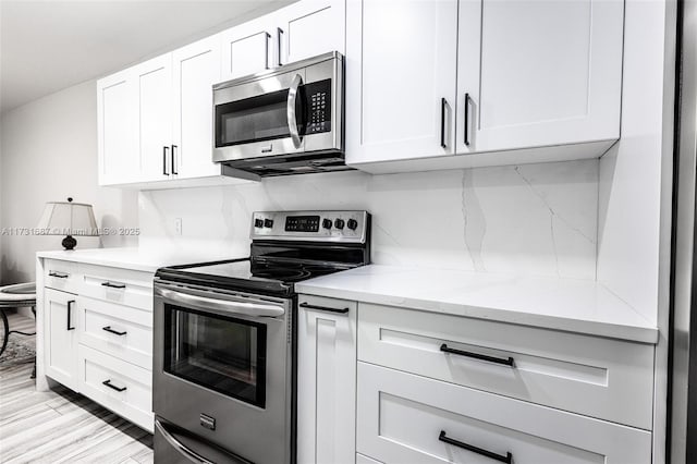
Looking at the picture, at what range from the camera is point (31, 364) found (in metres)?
2.97

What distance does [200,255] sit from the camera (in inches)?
94.7

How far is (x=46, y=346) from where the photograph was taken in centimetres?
248

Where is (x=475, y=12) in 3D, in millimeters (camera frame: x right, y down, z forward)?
(434, -750, 1210)

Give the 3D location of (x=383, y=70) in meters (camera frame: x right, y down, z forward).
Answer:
(0.14, -0.64, 1.39)

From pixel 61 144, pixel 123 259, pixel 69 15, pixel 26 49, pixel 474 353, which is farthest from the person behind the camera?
pixel 61 144

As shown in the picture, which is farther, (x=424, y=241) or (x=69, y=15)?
(x=69, y=15)

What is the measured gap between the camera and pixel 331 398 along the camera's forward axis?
1212 mm

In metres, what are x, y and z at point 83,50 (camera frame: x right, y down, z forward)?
(-2.18, -1.49, 2.91)

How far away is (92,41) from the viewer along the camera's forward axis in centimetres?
277

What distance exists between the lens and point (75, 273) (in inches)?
88.3

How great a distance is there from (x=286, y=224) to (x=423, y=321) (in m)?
1.13

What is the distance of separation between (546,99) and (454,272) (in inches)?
29.9

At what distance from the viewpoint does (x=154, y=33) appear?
2627 millimetres

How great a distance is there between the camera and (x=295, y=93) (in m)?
1.48

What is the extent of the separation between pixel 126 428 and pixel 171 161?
1.57 metres

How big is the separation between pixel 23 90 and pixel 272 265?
4129 mm

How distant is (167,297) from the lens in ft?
5.16

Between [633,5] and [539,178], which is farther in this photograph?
[539,178]

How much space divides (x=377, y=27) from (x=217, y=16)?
5.18 feet

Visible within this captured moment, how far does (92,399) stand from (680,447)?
2.72m

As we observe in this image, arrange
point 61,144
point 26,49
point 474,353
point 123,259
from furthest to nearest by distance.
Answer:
point 61,144
point 26,49
point 123,259
point 474,353

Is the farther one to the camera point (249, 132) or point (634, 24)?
point (249, 132)
